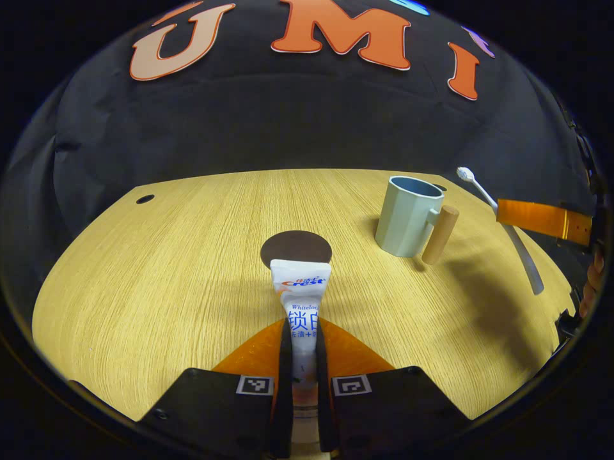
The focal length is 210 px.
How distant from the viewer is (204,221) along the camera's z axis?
32.3 centimetres

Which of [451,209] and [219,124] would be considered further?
[219,124]

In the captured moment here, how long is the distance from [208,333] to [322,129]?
21.36 inches

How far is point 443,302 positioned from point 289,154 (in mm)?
515

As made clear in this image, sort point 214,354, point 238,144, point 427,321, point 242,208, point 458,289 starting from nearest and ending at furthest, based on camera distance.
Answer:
point 214,354 → point 427,321 → point 458,289 → point 242,208 → point 238,144

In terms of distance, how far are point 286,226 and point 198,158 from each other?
1.271 feet

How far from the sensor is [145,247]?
0.255m

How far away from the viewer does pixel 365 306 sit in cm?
19.3

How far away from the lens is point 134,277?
0.200 metres

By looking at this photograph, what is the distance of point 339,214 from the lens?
351 millimetres

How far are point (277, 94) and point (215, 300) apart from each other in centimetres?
50.0

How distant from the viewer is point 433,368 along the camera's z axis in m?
0.121

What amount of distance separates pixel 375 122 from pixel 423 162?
0.240 meters

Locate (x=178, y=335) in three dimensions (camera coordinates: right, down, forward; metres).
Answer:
(-0.126, 0.118, 0.147)

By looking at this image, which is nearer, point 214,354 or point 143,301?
point 214,354

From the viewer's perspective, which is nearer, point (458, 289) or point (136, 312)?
point (136, 312)

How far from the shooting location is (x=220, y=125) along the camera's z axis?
425 mm

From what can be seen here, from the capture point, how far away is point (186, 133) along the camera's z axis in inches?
16.34

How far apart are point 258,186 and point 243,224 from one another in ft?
0.555

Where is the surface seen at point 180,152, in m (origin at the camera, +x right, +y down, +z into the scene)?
(-0.348, -0.250, 0.452)

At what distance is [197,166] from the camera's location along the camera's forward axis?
500 millimetres

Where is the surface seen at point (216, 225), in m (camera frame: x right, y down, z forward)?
(-0.148, -0.009, 0.313)

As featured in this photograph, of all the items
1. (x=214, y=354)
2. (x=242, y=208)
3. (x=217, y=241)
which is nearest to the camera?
(x=214, y=354)
